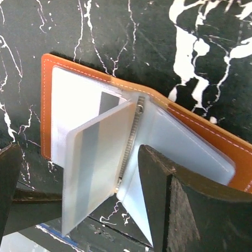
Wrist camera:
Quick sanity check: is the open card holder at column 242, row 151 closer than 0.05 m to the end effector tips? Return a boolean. False
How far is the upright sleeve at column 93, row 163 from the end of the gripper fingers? 1.3 cm.
